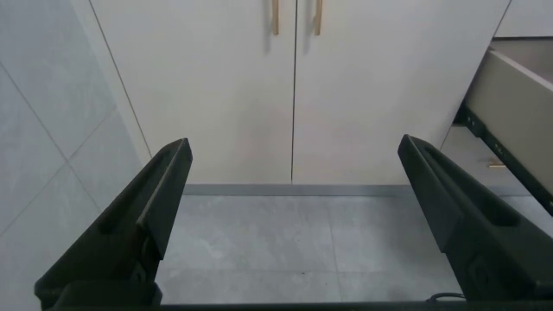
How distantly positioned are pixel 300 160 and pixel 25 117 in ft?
2.01

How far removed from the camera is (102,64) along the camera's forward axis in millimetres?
636

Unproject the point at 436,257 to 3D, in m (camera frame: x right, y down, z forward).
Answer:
(0.481, 0.297, 0.833)

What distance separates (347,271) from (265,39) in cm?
66.1

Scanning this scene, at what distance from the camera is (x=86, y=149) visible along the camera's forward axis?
604 mm

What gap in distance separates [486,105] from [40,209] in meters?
0.92

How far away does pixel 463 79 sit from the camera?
2.100ft

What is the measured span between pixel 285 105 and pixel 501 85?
46.0 cm

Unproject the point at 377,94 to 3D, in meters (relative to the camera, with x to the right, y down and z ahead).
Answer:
(0.242, -0.151, 0.672)

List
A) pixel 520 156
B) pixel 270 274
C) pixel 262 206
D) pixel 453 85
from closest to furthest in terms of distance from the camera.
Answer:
1. pixel 520 156
2. pixel 453 85
3. pixel 270 274
4. pixel 262 206

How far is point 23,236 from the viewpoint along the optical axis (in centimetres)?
45.6

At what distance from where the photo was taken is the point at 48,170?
0.51m

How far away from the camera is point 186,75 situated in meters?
0.65

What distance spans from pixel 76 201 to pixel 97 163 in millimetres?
101

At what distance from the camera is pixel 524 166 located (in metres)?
0.52

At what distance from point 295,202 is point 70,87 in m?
0.73

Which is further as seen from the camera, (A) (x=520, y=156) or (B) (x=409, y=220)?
(B) (x=409, y=220)

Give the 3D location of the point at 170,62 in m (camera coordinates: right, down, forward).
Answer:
(-0.236, -0.213, 0.630)

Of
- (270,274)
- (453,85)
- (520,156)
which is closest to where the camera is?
(520,156)

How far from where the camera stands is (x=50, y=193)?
510 mm

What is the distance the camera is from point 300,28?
0.57 meters

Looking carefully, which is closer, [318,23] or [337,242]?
[318,23]
